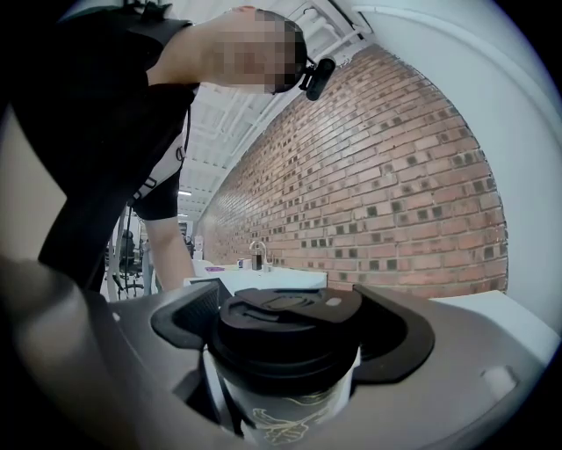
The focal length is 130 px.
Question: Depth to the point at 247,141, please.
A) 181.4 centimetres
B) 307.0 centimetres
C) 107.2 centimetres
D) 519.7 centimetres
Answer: A)

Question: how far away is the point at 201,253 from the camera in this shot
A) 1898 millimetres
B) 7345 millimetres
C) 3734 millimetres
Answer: C)

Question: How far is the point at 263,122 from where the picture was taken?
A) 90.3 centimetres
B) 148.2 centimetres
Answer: B)

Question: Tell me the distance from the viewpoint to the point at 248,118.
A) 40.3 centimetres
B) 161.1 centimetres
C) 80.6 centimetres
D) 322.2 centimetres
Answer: B)

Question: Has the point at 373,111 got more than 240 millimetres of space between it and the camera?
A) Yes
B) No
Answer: A)

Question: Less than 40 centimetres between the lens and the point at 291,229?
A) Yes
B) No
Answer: B)

